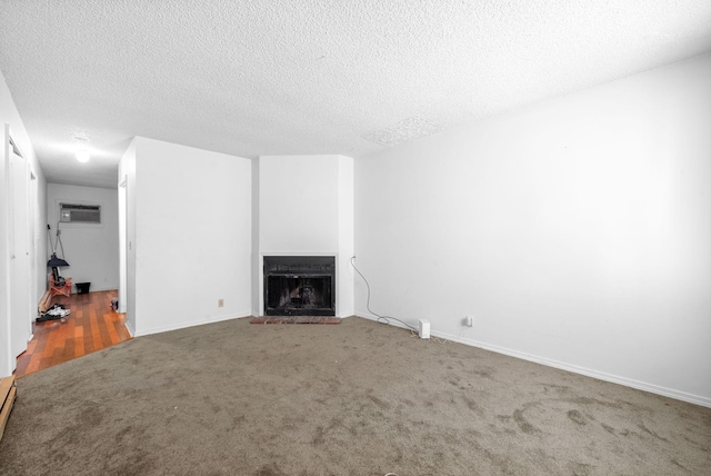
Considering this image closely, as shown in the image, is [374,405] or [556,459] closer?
[556,459]

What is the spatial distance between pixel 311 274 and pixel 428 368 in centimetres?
218

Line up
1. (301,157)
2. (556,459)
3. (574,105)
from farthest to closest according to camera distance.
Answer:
(301,157), (574,105), (556,459)

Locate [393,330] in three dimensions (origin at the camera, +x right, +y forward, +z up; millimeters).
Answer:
(481, 3736, -1163)

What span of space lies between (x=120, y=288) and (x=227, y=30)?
4.55 m

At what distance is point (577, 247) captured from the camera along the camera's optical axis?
2.57m

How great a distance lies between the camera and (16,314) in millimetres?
2773

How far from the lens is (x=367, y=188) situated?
173 inches

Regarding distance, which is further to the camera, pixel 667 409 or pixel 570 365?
pixel 570 365

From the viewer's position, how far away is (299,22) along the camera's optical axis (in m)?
1.73

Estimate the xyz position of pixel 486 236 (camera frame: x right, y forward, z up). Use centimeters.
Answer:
(137, 313, 2)

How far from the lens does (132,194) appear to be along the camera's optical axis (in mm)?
3684

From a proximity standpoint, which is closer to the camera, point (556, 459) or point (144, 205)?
point (556, 459)

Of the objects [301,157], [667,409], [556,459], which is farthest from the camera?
[301,157]

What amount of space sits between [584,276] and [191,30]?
340cm

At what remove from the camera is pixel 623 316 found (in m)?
2.35

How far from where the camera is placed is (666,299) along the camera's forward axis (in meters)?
2.18

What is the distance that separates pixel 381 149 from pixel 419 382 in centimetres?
295

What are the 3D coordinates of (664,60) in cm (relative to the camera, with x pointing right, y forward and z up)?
(220, 212, 126)

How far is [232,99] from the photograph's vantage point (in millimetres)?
2656

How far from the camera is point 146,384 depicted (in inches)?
91.4

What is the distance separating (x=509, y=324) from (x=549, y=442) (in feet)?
4.49

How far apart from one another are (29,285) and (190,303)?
1716 mm
